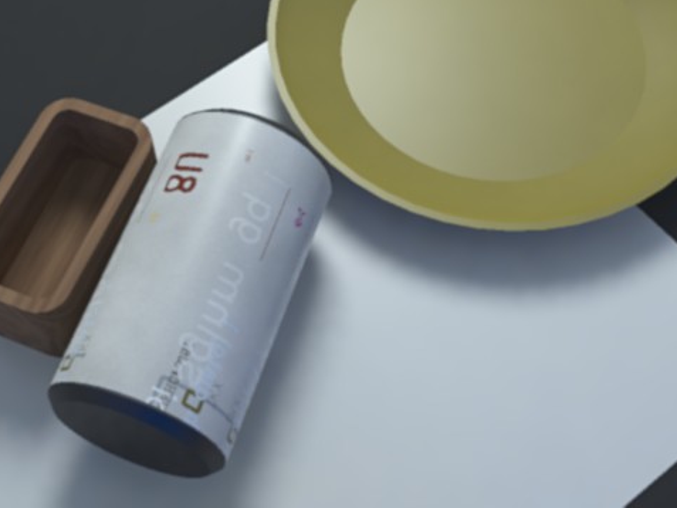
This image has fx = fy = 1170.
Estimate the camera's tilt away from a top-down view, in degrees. 27
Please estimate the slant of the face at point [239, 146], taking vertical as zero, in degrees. 87
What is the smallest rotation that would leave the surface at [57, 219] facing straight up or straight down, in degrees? 0
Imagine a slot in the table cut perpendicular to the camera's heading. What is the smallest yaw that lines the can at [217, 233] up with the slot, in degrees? 72
